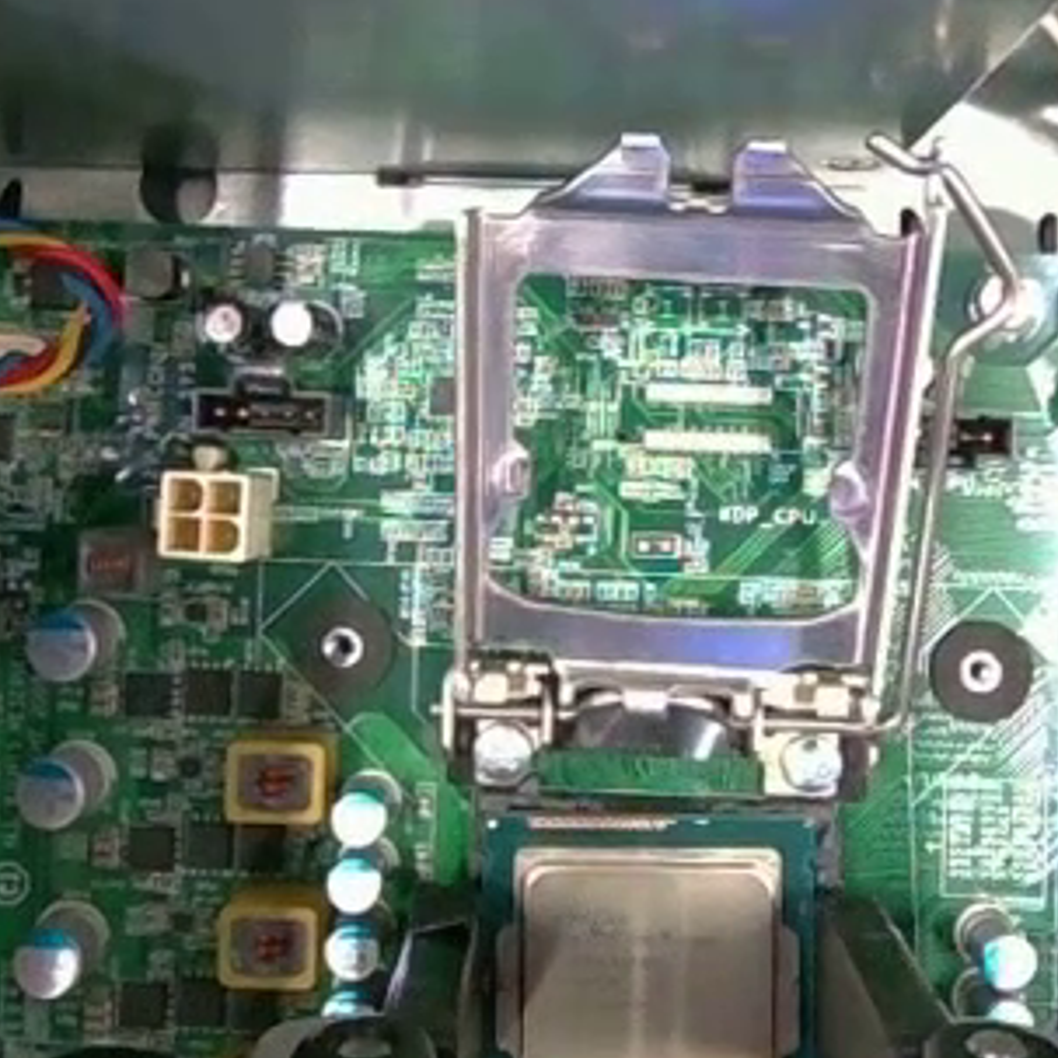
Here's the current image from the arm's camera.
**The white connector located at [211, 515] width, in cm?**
1.3

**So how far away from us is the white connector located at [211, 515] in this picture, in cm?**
15.3

